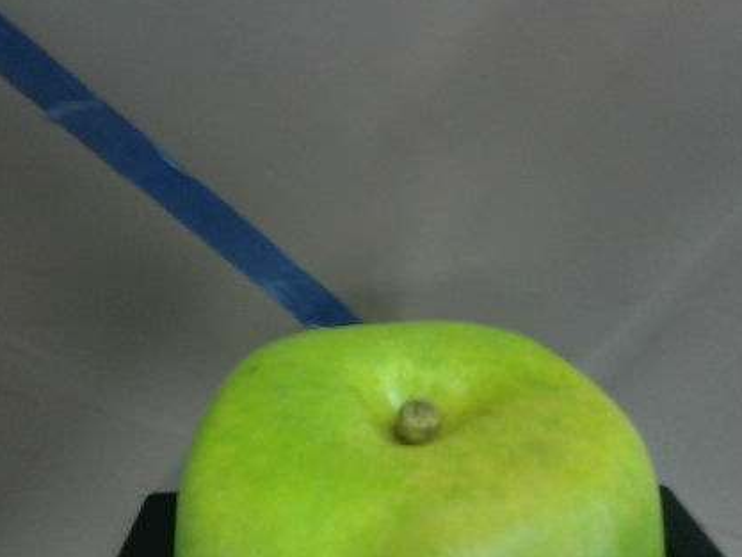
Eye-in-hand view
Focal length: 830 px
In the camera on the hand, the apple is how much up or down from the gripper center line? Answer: up: 23 millimeters
